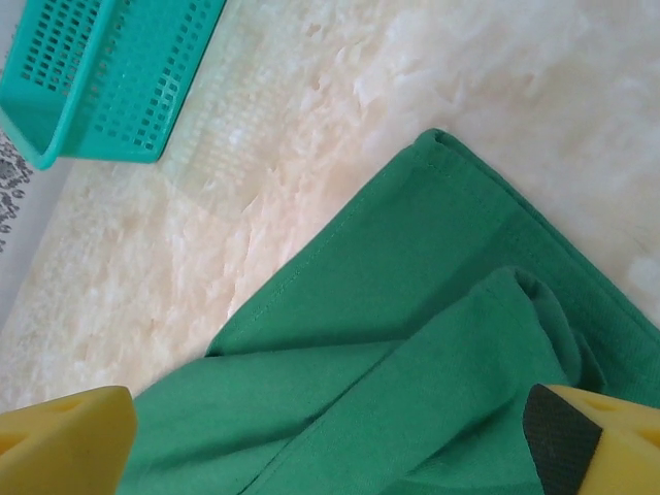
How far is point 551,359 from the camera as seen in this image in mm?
168

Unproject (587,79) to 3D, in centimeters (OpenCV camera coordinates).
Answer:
(12.5, -8.4, 19.5)

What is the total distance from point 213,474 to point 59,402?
245mm

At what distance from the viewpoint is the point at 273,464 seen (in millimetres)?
247

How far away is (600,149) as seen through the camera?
18.7 cm

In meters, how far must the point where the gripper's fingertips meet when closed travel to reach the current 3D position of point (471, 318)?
0.112

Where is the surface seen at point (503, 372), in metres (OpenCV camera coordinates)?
(0.077, 0.054, 0.179)

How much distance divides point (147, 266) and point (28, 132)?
18.2 centimetres

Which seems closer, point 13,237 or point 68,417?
point 68,417

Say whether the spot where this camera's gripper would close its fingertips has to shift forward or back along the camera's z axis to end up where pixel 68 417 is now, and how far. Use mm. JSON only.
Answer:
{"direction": "back", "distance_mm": 19}

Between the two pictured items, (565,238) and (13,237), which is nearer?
(565,238)

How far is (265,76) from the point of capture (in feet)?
1.138

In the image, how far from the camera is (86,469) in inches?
3.01

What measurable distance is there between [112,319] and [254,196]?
237 millimetres

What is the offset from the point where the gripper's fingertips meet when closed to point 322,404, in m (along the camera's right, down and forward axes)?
(-0.005, 0.056, 0.148)

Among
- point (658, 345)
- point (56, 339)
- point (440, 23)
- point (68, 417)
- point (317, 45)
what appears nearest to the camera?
point (68, 417)

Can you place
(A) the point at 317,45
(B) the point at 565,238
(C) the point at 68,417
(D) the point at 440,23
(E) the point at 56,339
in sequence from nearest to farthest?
(C) the point at 68,417
(B) the point at 565,238
(D) the point at 440,23
(A) the point at 317,45
(E) the point at 56,339

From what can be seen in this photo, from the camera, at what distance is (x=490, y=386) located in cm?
18.0

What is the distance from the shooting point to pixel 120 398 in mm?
88

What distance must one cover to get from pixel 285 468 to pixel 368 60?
0.270 m

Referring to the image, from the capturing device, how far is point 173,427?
331 mm

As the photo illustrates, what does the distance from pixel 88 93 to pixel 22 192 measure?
34.7cm

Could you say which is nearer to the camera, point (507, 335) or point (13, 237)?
point (507, 335)

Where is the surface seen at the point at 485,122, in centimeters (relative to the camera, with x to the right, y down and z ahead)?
(8.6, -7.2, 22.3)

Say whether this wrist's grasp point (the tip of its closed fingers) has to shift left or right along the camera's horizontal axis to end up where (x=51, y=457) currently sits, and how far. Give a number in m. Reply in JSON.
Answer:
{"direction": "left", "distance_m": 0.047}

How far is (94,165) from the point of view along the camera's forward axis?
537 millimetres

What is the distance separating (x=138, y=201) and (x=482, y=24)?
37.5cm
